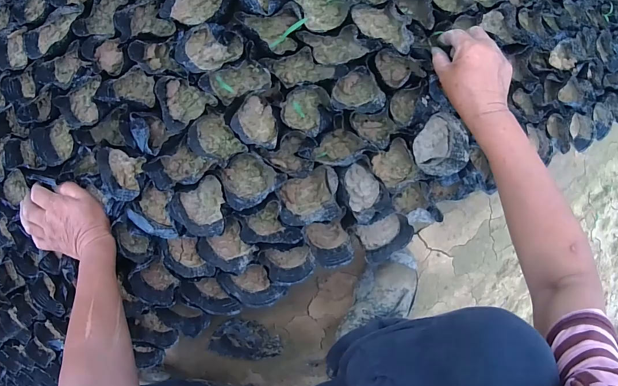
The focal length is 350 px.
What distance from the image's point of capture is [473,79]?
0.345 m

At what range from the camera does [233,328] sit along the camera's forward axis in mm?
528

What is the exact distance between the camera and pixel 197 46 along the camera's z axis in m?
0.391

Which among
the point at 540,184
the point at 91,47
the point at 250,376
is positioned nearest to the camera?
the point at 540,184

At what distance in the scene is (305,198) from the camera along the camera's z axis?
1.526 ft

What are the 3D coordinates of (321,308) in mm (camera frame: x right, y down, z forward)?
(18, 191, 565)

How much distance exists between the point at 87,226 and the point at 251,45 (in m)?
0.297

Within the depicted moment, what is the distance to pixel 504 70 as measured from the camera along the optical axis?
350 mm

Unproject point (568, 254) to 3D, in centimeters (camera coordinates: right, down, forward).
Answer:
(25.7, 5.9, 27.9)

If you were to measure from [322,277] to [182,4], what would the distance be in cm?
44.2

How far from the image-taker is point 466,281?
23.38 inches

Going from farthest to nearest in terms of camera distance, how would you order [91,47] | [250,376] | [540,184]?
1. [250,376]
2. [91,47]
3. [540,184]

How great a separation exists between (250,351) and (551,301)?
477 millimetres

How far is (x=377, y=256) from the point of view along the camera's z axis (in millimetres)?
480

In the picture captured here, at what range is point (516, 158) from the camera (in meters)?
0.327

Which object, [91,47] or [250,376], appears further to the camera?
[250,376]

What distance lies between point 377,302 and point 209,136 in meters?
0.338

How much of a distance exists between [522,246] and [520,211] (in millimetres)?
39

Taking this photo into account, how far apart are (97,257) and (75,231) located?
0.208 feet

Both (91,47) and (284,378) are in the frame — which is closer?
(91,47)

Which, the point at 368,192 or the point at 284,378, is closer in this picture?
the point at 368,192

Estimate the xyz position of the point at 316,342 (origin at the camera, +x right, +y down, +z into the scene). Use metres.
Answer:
(0.008, 0.261, 0.581)

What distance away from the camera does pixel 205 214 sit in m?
0.448
